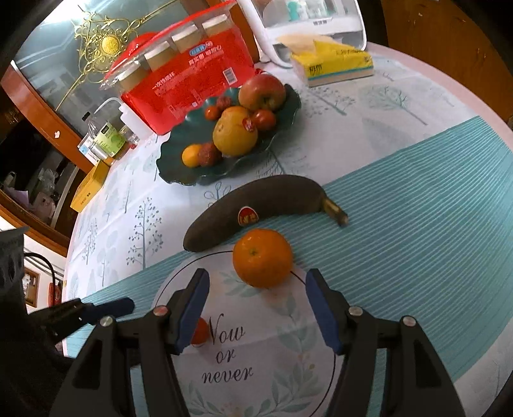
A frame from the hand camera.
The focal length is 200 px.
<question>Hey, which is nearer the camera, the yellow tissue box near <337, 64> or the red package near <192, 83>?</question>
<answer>the yellow tissue box</answer>
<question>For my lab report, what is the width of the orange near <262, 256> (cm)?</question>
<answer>4.5 cm</answer>
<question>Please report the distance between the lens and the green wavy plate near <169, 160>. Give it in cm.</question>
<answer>28.3 cm</answer>
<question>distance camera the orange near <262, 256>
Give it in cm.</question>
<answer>13.3 cm</answer>
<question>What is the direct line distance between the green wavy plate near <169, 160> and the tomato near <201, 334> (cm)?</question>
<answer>25.7 cm</answer>
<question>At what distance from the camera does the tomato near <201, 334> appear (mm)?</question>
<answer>142 mm</answer>
